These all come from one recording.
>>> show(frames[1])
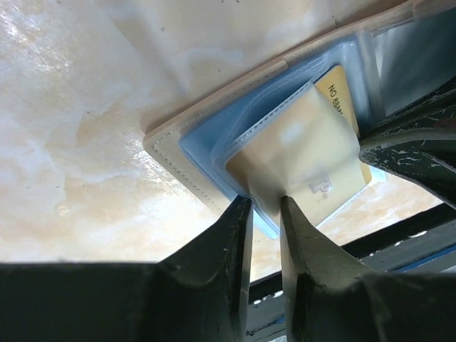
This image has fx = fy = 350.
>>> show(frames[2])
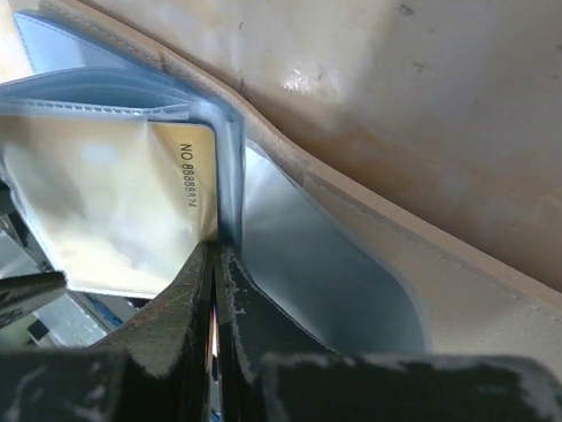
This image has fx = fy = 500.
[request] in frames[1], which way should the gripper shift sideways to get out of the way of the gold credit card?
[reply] left
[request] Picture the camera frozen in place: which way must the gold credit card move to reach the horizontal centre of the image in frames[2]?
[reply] right
